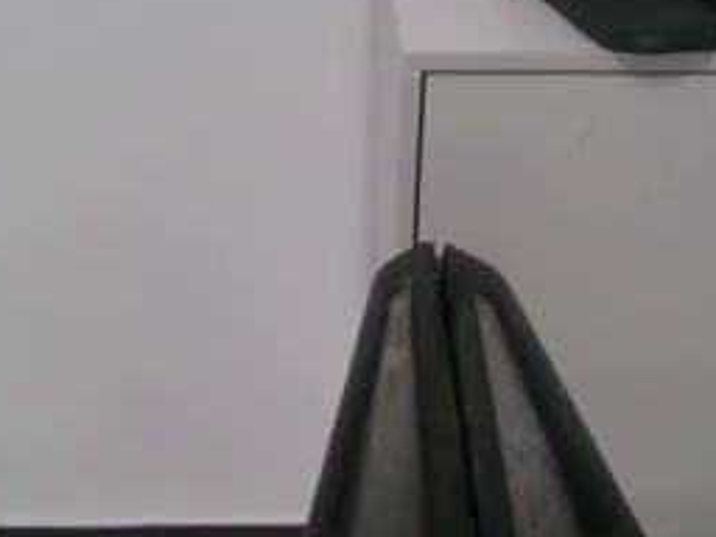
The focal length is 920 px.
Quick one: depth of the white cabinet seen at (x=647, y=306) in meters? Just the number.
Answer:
0.476
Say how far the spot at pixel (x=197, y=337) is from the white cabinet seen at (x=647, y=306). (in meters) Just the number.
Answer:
0.431
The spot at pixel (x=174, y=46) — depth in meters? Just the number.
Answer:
0.650
